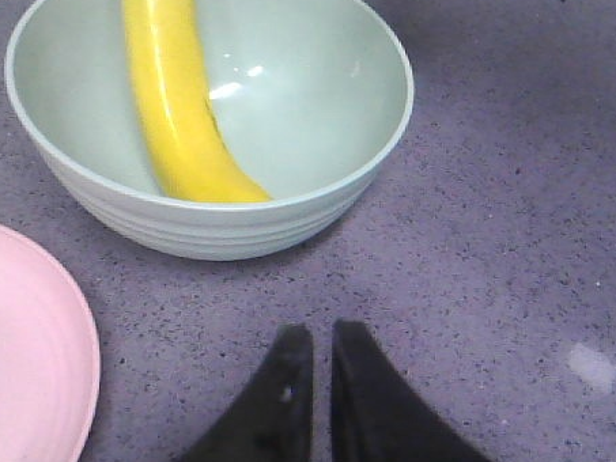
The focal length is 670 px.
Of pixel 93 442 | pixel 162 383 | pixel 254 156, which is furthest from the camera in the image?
pixel 254 156

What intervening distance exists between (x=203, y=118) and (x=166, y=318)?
0.352ft

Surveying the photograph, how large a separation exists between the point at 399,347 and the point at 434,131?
175 mm

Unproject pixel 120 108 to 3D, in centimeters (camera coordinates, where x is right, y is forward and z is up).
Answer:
(-11.0, 39.6, 7.2)

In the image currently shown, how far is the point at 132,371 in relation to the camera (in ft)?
1.074

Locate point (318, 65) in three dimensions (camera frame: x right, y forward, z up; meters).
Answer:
(0.007, 0.408, 0.101)

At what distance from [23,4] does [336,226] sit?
0.918 feet

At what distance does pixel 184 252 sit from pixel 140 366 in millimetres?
59

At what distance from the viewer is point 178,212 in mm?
281

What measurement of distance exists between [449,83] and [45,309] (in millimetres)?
326

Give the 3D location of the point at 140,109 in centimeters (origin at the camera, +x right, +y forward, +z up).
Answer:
(-8.9, 35.8, 6.5)

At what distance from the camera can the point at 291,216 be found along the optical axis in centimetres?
29.6

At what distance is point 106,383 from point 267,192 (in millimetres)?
134

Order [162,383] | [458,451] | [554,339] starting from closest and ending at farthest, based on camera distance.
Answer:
1. [458,451]
2. [162,383]
3. [554,339]

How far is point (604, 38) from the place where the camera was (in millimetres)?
568

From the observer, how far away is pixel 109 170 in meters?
0.369

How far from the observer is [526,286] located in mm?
394

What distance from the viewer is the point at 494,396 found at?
34.8 centimetres

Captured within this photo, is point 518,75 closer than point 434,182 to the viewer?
No

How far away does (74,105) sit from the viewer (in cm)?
35.9

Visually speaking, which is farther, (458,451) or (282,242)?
(282,242)

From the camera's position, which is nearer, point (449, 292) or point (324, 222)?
point (324, 222)

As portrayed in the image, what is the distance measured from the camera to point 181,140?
0.352 metres
